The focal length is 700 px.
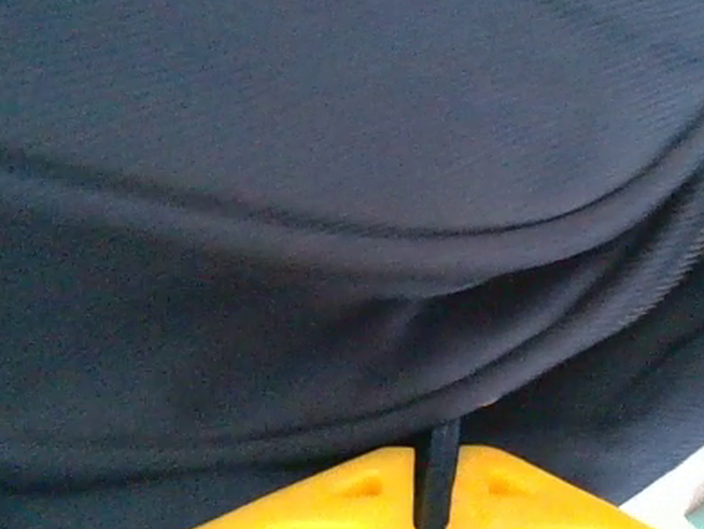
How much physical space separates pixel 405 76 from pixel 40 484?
7.6 cm

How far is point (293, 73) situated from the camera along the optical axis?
0.068 meters

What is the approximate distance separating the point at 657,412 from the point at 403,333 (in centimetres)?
4.7

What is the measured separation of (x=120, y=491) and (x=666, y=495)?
0.447ft

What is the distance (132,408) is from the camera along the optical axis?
97 millimetres

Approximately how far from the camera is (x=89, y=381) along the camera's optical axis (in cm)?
9.5

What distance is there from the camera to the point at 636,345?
0.117m

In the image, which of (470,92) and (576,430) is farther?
(576,430)

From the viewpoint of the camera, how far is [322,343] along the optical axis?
0.325 feet

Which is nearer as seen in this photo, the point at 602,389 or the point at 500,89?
the point at 500,89

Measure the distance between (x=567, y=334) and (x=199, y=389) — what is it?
0.171ft

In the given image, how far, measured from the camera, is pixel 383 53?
6.8 centimetres

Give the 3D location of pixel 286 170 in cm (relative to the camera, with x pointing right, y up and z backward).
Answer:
(-0.6, 0.9, -7.2)

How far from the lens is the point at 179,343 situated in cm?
9.5

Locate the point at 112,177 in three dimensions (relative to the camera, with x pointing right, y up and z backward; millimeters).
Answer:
(-23, 8, -70)

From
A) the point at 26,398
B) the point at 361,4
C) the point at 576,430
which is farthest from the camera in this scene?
the point at 576,430

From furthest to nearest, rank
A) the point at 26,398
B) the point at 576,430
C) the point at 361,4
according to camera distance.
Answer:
the point at 576,430 > the point at 26,398 > the point at 361,4

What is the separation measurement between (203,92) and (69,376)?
46mm

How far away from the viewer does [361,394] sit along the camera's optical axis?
0.330 ft

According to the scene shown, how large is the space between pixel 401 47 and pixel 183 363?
52mm

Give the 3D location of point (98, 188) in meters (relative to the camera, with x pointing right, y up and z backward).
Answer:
(-0.024, 0.007, -0.070)

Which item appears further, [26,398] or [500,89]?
[26,398]

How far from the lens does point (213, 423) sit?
100 mm
